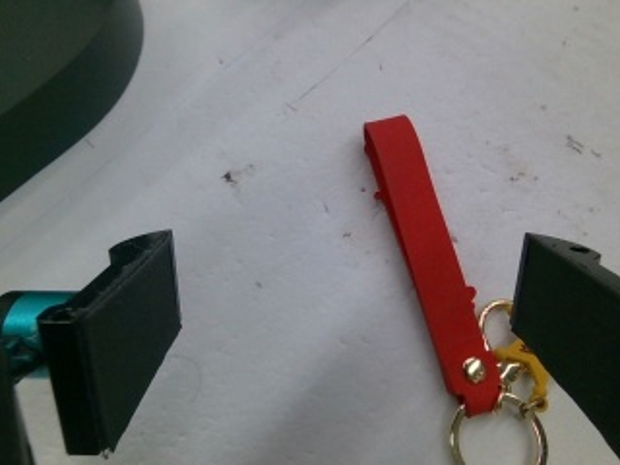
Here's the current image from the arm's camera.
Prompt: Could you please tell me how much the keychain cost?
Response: I'm sorry, but the photo can't show what the keychain cost.

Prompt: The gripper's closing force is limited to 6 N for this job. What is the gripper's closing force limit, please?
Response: It is 6 N.

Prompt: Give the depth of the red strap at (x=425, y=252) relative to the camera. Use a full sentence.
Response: Relative to the camera, the red strap at (x=425, y=252) sits at a depth of 147 millimeters.

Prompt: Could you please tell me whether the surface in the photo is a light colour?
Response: Yes, the surface is white with some dark marks.

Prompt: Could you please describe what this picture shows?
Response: A red strap keychain with gold-coloured metal rings and a small yellow piece lies on a marked white surface, with black gripper jaws on either side and a dark rounded object in the upper left corner.

